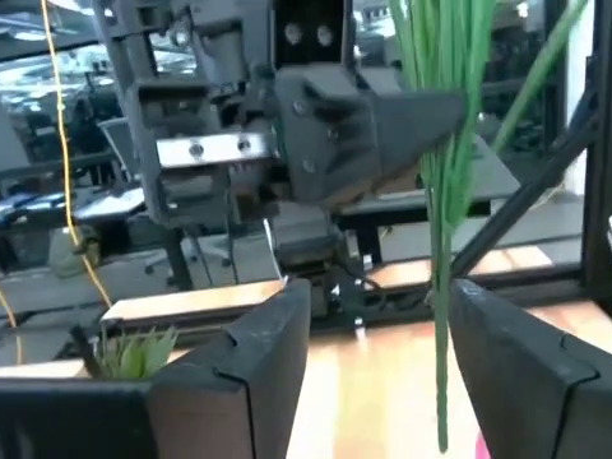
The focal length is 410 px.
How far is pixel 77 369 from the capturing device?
0.32 meters

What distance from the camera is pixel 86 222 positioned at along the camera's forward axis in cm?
177.0

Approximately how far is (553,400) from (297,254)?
450 millimetres

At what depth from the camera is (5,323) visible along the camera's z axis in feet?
9.27

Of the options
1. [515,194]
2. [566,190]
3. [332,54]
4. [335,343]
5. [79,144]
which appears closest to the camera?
[332,54]

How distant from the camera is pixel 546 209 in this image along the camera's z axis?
9.451 feet

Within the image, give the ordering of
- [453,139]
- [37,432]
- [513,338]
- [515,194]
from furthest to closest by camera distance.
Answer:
[515,194] > [453,139] > [513,338] > [37,432]

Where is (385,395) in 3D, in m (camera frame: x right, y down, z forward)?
(0.085, 0.176, 0.429)

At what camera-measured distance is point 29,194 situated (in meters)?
2.26

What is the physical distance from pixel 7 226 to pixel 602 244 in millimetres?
2131

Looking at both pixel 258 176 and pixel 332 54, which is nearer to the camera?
pixel 258 176

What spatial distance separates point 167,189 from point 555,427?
14.9cm

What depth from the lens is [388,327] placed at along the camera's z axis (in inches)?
21.27

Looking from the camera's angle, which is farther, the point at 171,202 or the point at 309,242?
the point at 309,242

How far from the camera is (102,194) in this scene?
214.1 cm

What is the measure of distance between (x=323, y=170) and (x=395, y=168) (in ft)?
0.12

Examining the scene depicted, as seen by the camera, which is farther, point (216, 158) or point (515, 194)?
point (515, 194)

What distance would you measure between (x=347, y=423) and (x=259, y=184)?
31.0 centimetres

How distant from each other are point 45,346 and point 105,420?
2941 mm

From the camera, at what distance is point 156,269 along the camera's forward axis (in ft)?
10.65

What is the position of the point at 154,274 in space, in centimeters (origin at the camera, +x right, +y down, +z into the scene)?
(-112.5, 33.9, 316.8)

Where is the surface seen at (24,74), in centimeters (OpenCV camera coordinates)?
(-208.9, -115.5, 322.1)

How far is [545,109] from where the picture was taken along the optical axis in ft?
10.29
